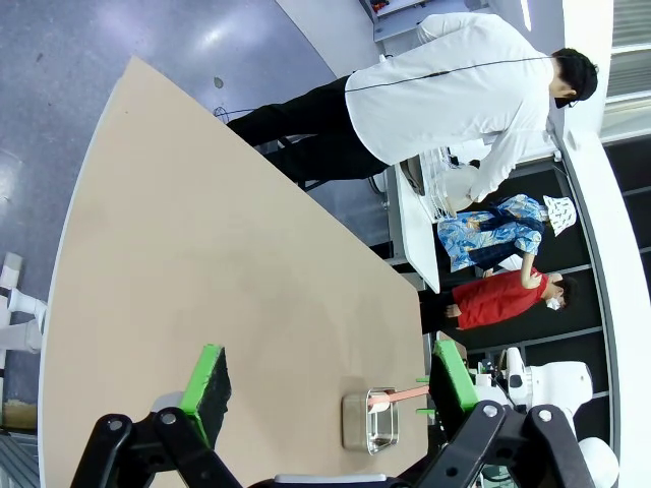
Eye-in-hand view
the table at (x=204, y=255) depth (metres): 0.42
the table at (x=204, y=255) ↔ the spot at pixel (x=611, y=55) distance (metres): 4.48
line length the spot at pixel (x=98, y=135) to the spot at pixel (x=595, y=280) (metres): 4.87
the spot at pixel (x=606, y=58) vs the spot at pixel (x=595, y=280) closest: spot at pixel (x=606, y=58)
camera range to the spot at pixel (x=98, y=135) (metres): 0.31
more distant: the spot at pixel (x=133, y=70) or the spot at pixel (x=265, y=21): spot at pixel (x=265, y=21)
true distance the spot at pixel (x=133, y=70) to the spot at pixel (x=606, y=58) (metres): 4.12
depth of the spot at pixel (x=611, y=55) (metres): 2.70
